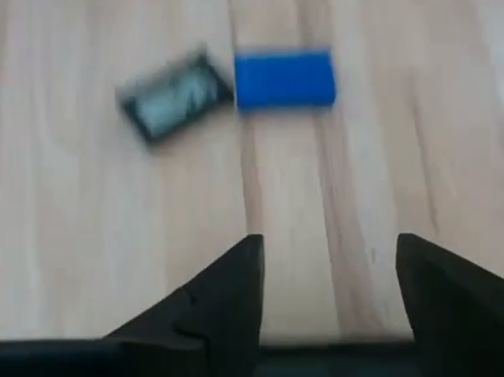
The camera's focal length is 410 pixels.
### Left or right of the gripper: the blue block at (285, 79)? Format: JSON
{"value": "left"}

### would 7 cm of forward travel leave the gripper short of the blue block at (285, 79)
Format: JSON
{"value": true}

